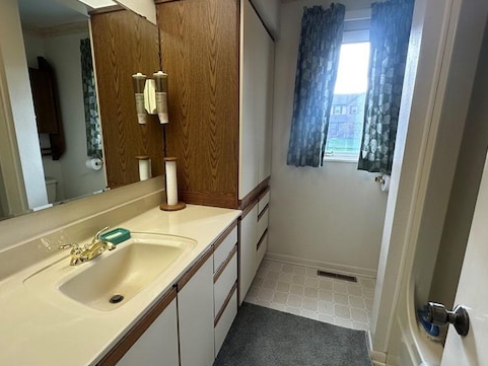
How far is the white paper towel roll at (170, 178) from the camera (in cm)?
168.1
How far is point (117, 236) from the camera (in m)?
1.156
